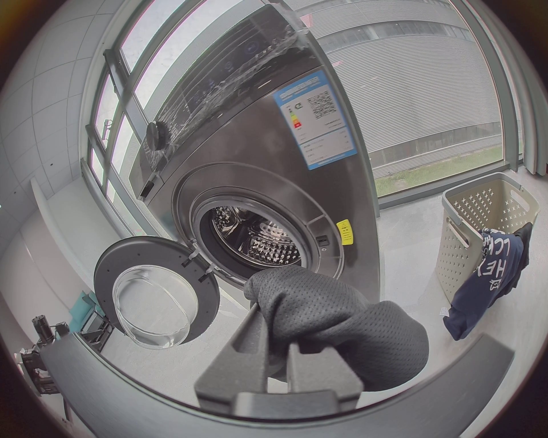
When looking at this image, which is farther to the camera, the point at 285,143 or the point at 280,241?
the point at 280,241

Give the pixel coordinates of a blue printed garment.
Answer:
(484, 280)

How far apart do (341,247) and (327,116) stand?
0.214 m

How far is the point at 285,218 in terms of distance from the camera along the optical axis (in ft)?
0.874

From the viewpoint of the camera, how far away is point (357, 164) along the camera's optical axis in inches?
6.70

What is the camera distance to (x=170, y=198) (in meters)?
0.328

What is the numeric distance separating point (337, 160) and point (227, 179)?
0.600 ft

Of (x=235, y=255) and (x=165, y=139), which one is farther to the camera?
(x=235, y=255)

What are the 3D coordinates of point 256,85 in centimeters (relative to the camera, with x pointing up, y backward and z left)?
(16.4, -14.4, 2.2)

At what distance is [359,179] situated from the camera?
0.591ft

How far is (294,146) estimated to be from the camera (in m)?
0.182

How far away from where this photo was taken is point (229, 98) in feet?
0.523

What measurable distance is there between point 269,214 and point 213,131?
0.544 feet

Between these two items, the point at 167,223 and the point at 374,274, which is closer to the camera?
the point at 374,274

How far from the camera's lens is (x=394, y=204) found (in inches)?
32.54

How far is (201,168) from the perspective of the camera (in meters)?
0.248

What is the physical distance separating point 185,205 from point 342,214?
352 millimetres

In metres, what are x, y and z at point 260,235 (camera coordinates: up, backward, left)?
(-0.078, -0.701, 0.068)
